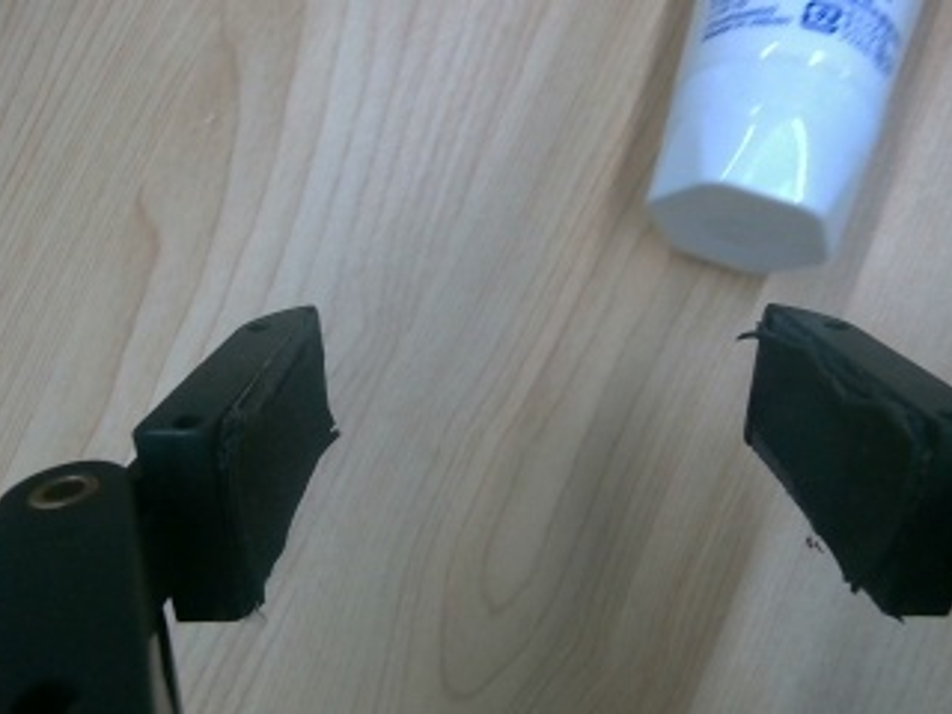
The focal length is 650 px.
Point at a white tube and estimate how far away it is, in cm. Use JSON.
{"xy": [789, 60], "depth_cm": 11.2}
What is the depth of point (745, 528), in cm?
14.1
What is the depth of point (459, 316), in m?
0.15
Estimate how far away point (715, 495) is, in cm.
14.2
